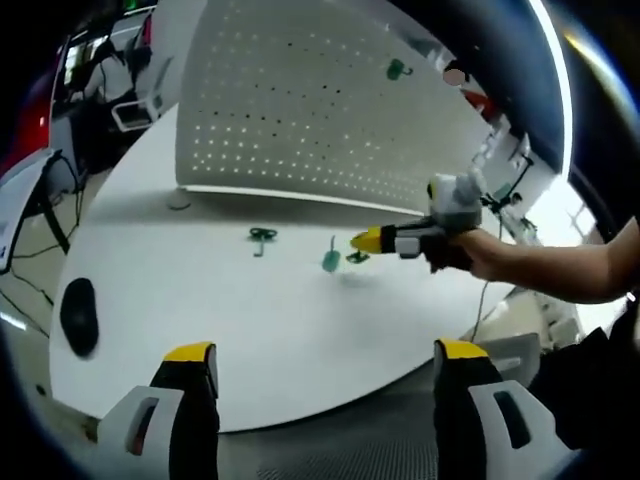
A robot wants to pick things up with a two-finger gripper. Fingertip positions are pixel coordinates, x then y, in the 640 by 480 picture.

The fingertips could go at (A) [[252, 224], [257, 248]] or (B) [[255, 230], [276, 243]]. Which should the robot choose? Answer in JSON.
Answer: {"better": "A", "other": "slips"}

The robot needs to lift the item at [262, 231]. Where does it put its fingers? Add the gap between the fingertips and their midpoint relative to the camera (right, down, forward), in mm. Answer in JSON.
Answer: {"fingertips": [[244, 236], [279, 236]], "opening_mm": 58, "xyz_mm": [-96, -13, 327]}

